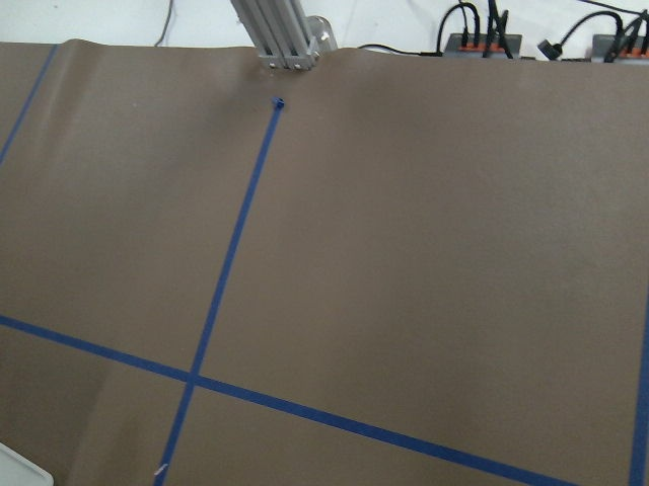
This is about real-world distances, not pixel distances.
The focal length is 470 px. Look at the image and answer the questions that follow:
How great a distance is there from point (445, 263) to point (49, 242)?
47.8 centimetres

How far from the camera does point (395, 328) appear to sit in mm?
439

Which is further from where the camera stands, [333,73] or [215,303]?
[333,73]

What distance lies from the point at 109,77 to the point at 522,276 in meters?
0.590

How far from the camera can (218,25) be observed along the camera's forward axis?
2.534 feet

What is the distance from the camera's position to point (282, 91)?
563mm

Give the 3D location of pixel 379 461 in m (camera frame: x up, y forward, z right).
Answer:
(-0.191, 0.406, 0.047)

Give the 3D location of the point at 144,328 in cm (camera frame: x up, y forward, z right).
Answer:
(-9.5, 50.8, -19.6)

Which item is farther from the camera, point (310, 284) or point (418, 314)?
point (310, 284)

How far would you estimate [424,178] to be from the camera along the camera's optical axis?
1.574ft

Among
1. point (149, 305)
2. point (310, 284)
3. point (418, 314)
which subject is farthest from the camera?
point (149, 305)

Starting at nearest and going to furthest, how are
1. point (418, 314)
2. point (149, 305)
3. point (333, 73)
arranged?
1. point (418, 314)
2. point (149, 305)
3. point (333, 73)

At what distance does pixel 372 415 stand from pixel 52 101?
609 millimetres

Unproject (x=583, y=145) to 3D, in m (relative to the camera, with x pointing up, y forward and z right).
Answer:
(0.092, 0.448, 0.247)

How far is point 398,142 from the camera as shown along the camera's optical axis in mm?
502

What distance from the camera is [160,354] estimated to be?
49.3 cm

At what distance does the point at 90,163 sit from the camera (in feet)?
1.991

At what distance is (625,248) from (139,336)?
48.3 cm

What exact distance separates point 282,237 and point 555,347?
0.279 metres

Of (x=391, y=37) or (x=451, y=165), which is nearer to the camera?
(x=451, y=165)

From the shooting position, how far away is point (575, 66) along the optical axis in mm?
477

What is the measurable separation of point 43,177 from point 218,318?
337 mm

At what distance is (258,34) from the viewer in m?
0.521
